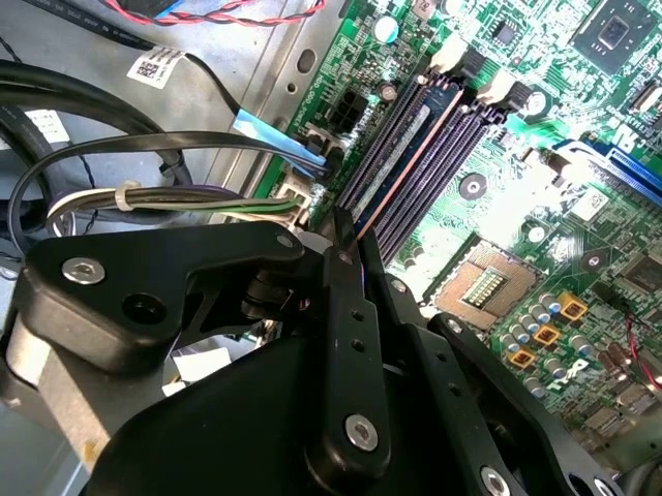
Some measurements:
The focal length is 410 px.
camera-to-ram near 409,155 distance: 0.161 meters.
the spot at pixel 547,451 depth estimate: 0.081 meters.
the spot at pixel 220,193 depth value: 0.125 meters.
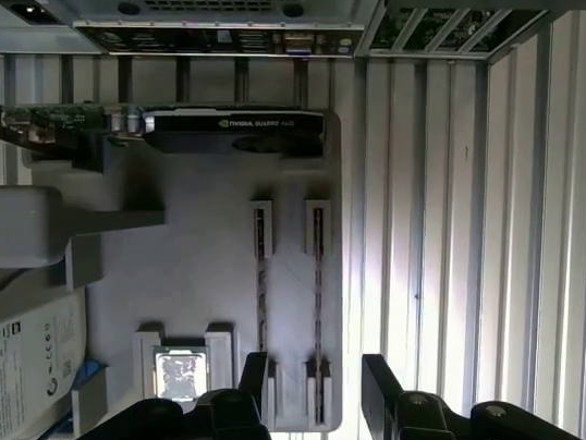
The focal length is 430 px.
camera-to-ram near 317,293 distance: 0.284 meters.
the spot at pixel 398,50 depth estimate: 0.263 meters.
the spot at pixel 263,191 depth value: 0.281 meters.
